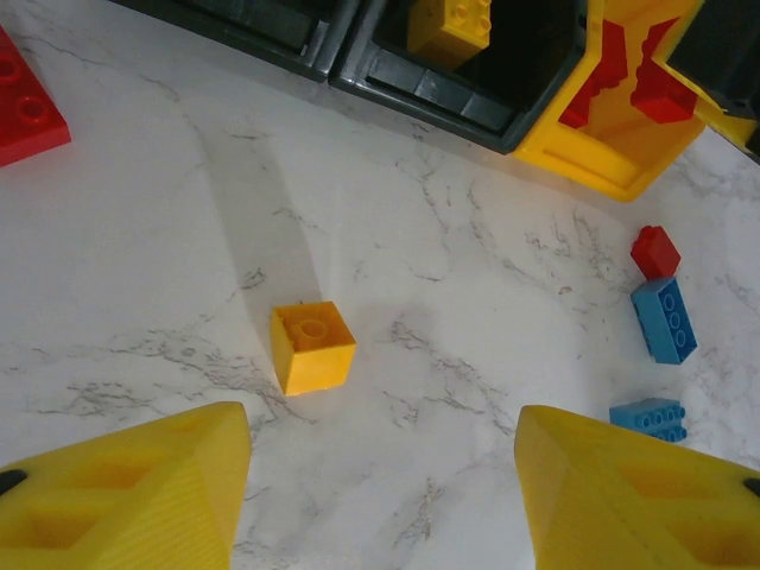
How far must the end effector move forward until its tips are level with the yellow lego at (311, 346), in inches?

3.9

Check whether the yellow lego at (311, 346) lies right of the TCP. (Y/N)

N

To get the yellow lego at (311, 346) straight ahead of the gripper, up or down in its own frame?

down

